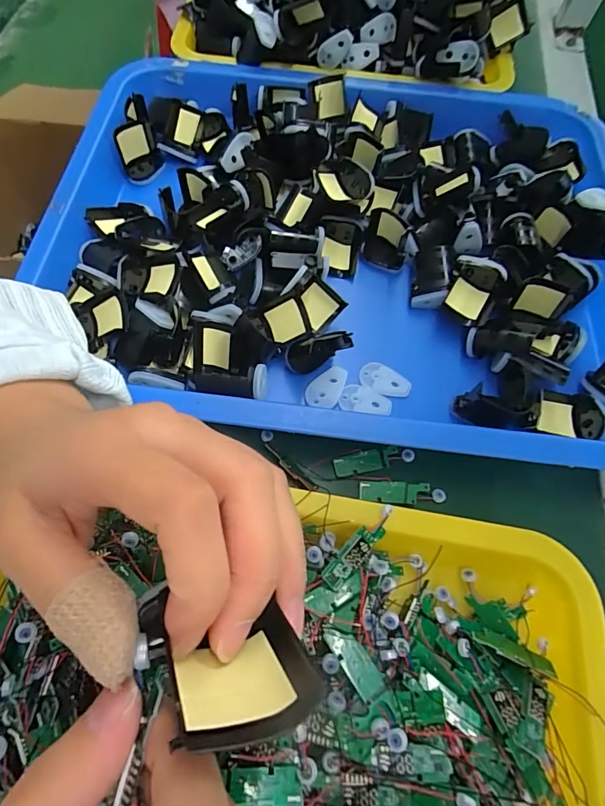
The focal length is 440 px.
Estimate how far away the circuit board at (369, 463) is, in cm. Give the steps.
Endpoints: (332, 466), (398, 456)
True size ≈ 4.3 cm
Size in pixels = √((398 - 332)² + (466 - 456)²) = 67 px
Distance from the camera = focal length × true size / size in pixels = 440 × 4.3 / 67 = 28.2 cm
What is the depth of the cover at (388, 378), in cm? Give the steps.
Endpoints: (360, 369), (409, 393)
True size ≈ 3.8 cm
Size in pixels = √((409 - 360)² + (393 - 369)²) = 55 px
Distance from the camera = focal length × true size / size in pixels = 440 × 3.8 / 55 = 30.4 cm
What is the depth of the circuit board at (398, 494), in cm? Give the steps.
Endpoints: (358, 490), (430, 495)
True size ≈ 4.6 cm
Size in pixels = √((430 - 358)² + (495 - 490)²) = 72 px
Distance from the camera = focal length × true size / size in pixels = 440 × 4.6 / 72 = 28.1 cm
